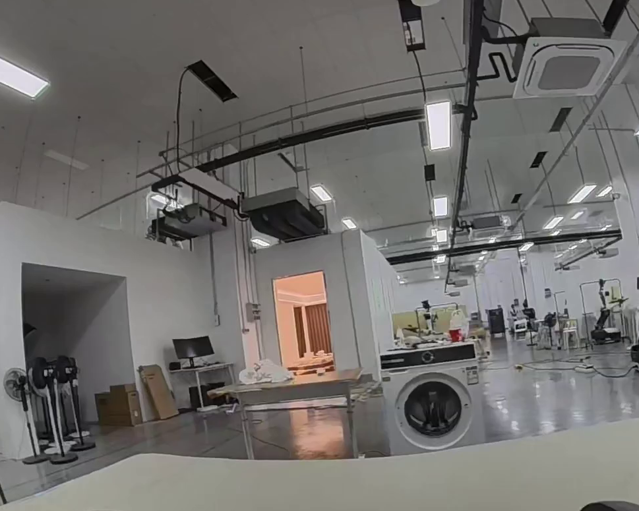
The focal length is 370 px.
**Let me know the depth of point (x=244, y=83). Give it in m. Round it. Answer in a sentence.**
The camera is separated from point (x=244, y=83) by 6.1 m.

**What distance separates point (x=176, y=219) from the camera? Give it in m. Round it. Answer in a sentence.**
Along the camera's viewing axis, point (x=176, y=219) is 6.6 m out.

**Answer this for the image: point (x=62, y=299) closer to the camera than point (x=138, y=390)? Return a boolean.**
False

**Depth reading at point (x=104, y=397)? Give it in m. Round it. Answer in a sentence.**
By my estimate, point (x=104, y=397) is 5.2 m from the camera.

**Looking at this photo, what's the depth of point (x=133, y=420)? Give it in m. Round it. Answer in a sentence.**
By my estimate, point (x=133, y=420) is 4.9 m from the camera.

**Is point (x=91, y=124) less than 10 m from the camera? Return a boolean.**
True

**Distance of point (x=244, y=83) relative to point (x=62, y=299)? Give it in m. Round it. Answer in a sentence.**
The Euclidean distance from point (x=62, y=299) to point (x=244, y=83) measures 5.1 m.

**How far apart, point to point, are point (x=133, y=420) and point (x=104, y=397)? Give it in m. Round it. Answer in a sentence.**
The straight-line distance between point (x=133, y=420) and point (x=104, y=397) is 0.7 m.

